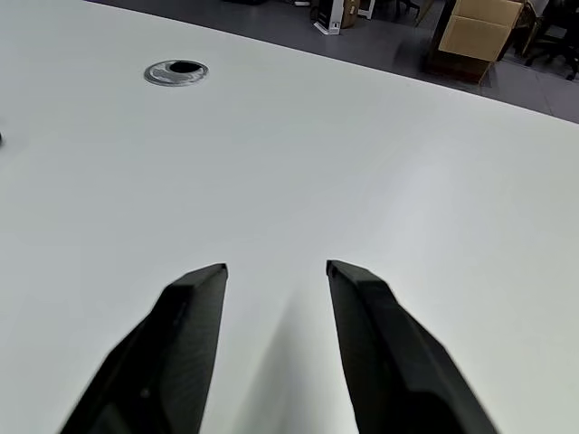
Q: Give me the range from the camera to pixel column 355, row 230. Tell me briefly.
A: Roughly 191 millimeters.
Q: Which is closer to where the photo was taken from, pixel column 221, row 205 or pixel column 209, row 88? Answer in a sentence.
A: I'd say pixel column 221, row 205.
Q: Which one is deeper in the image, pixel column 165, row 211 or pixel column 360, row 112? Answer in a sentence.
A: That would be pixel column 360, row 112.
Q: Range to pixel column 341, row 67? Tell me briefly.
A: Approximately 347 millimeters.
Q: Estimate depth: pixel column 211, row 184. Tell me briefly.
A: Approximately 206 millimeters.
